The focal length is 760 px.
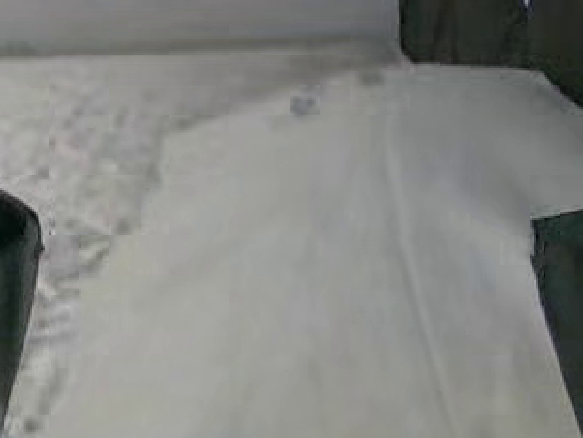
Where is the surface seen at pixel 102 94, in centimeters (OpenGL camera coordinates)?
(-28.9, 18.9, -115.1)

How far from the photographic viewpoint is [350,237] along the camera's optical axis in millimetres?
295

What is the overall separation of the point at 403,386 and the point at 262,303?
0.071 m

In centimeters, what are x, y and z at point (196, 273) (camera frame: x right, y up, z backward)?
(-3.8, -2.2, -30.1)

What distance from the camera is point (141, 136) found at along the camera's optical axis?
948mm

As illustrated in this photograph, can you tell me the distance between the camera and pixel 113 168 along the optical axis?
0.841 m

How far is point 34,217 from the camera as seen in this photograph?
9.9 cm

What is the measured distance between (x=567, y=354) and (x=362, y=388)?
11.9 centimetres

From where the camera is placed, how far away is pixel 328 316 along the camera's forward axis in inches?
9.80

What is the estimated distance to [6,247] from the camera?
8.5 cm

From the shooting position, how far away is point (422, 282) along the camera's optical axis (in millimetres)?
254

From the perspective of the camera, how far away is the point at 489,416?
0.195m

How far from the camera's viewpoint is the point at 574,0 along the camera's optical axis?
561 millimetres

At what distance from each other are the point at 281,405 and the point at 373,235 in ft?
0.307

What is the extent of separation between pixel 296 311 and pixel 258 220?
0.075 m

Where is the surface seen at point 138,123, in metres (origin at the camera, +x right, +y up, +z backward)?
(-0.204, 0.127, -1.003)

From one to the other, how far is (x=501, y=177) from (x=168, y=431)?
17.2 centimetres

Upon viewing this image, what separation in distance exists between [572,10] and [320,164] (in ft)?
1.011
